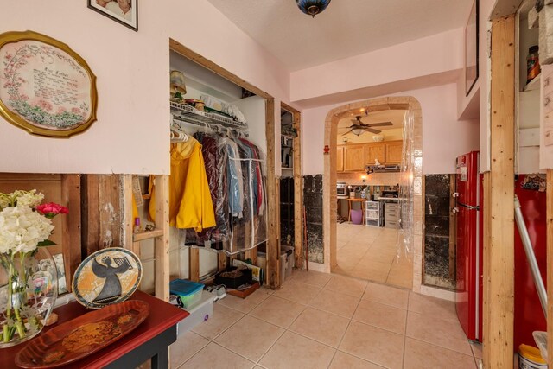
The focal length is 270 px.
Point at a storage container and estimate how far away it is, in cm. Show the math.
Location: (197, 313)
Edges: (178, 334), (214, 294)
Size in pixels = √((214 − 178)² + (334 − 294)²) = 54 px
Actual size ≈ 38.9 cm
Distance = focal length × actual size / size in pixels = 270 × 38.9 / 54 = 194.5 cm
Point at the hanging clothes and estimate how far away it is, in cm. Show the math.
Location: (187, 188)
Edges: (188, 137), (189, 227)
Size in pixels = √((189 − 188)² + (227 − 137)²) = 90 px
Actual size ≈ 62.0 cm
Distance = focal length × actual size / size in pixels = 270 × 62.0 / 90 = 186.0 cm
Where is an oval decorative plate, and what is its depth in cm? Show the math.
Location: (106, 277)
Edges: (74, 295), (139, 259)
Size in pixels = √((139 − 74)² + (295 − 259)²) = 74 px
Actual size ≈ 33.4 cm
Distance = focal length × actual size / size in pixels = 270 × 33.4 / 74 = 121.9 cm
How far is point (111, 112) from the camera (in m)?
1.289
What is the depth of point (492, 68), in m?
1.360
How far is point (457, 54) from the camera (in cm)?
202.8
